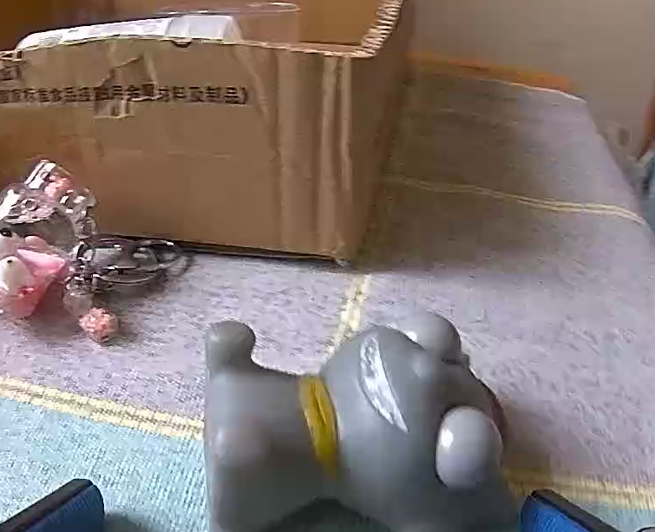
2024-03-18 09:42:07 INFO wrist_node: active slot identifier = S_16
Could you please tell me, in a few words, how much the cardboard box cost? Sorry, the photo can't show that.
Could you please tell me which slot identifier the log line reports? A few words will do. The identifier is S_16.
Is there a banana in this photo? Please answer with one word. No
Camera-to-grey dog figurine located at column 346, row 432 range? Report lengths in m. The z-distance from the camera to the grey dog figurine located at column 346, row 432 is 0.13 metres.
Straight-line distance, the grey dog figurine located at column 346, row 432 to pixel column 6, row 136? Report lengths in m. The distance from the grey dog figurine located at column 346, row 432 to pixel column 6, row 136 is 0.17 metres.
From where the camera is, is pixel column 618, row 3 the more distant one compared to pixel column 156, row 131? yes
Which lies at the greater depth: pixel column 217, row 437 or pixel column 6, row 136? Of the pair pixel column 217, row 437 and pixel column 6, row 136, the one farther out is pixel column 6, row 136.
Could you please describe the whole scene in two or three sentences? A grey toy animal with a yellow collar lies on a checked cloth in soft grey and blue-green, with dark gripper tips at the lower edge of the view. Behind it stands an open cardboard box with printed characters on its side. A keychain with pink and clear charms lies to the left.
